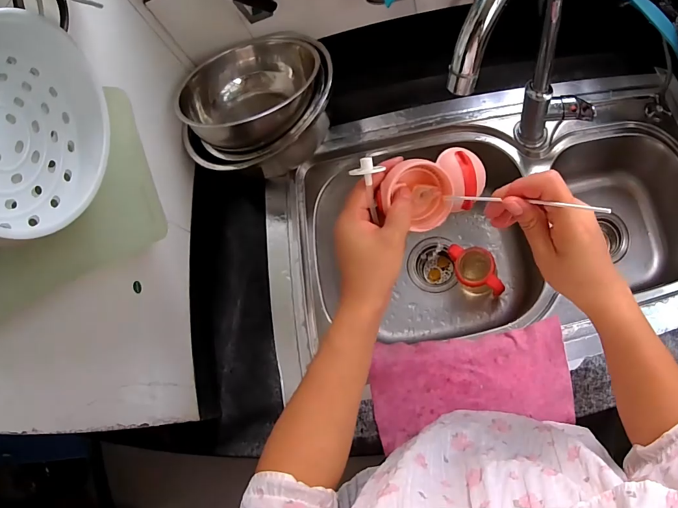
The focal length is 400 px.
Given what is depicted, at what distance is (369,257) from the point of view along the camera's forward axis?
33.7 centimetres

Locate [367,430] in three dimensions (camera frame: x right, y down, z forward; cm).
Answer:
(3.2, 25.2, 52.9)

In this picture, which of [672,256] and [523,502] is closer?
[523,502]

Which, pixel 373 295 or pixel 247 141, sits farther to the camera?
pixel 247 141

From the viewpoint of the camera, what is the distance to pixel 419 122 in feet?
2.082

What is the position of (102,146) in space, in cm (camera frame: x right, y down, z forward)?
(-23.9, -9.9, 33.3)

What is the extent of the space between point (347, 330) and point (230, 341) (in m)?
0.352

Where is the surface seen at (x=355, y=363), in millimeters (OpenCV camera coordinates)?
(12, 97, 343)

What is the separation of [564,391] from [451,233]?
1.278 feet

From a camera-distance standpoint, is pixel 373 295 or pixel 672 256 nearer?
pixel 373 295

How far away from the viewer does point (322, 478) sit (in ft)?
1.065

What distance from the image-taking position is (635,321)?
0.249 metres

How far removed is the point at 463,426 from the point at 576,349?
220 mm

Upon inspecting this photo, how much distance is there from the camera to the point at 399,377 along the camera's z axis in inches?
21.00

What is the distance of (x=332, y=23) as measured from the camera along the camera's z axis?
0.611m

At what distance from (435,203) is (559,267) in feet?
0.476

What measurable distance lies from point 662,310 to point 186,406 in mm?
708

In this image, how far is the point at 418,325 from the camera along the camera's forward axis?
0.723 m

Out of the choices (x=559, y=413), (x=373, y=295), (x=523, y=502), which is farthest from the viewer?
(x=559, y=413)

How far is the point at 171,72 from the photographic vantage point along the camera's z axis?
596mm

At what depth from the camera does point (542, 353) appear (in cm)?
47.4

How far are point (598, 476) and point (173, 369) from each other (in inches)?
20.41

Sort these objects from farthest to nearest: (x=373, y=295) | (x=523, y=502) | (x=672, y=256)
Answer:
(x=672, y=256) > (x=373, y=295) > (x=523, y=502)
